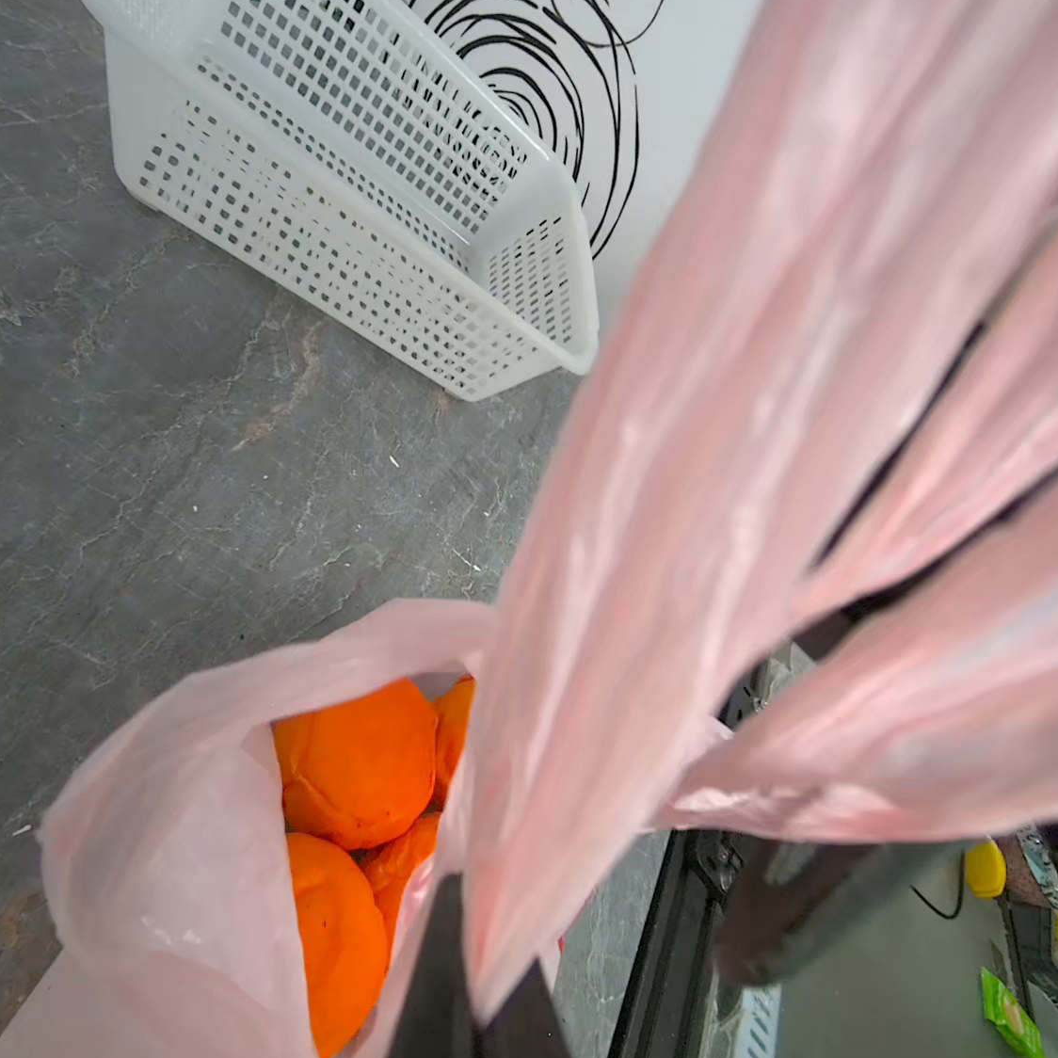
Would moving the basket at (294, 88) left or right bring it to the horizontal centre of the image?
right

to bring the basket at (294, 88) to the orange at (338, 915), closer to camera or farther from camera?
closer

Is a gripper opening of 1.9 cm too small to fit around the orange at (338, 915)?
yes

